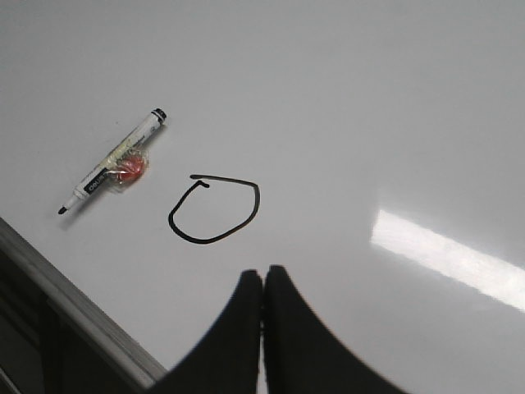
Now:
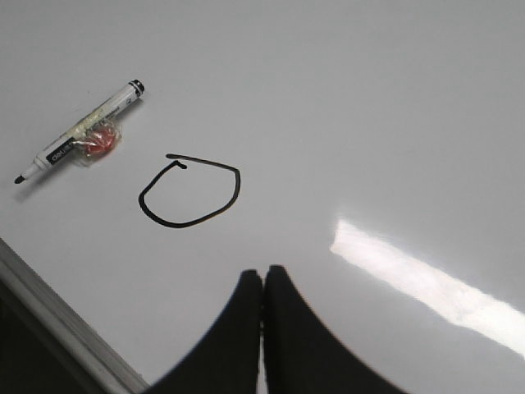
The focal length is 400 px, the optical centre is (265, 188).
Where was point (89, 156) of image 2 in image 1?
[121, 183]
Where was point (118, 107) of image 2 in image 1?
[144, 136]
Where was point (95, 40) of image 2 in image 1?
[119, 74]
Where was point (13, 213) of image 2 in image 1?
[60, 241]
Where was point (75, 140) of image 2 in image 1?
[107, 170]
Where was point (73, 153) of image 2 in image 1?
[107, 181]
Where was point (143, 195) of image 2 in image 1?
[172, 215]
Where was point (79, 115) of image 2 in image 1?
[109, 146]
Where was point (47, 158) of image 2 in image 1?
[84, 188]
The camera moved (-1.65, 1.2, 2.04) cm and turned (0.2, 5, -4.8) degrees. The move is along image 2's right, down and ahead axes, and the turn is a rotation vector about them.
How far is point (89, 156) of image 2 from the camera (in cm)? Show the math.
Same point in image 1: (121, 183)
Lens distortion: small
Without the rotation = (121, 183) rotated by (-0.2, -5, 4.8) degrees = (81, 170)
Disparity in y = 170 − 156 = 14 px
Pixels from centre = 170 − 188 = -18 px
Depth = (focal length × move down − pixels from centre × move ahead) / disparity = (400 × 1.2 − (-18) × 2.04) / 14 = (480 − (-36.72)) / 14 = 516.72 / 14 = 36.9 cm
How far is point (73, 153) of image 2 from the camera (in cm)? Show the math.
Same point in image 1: (107, 181)
Lens distortion: small
Without the rotation = (107, 181) rotated by (-0.2, -5, 4.8) degrees = (66, 167)
Disparity in y = 167 − 153 = 14 px
Pixels from centre = 167 − 188 = -21 px
Depth = (focal length × move down − pixels from centre × move ahead) / disparity = (400 × 1.2 − (-21) × 2.04) / 14 = (480 − (-42.84)) / 14 = 522.84 / 14 = 37.3 cm
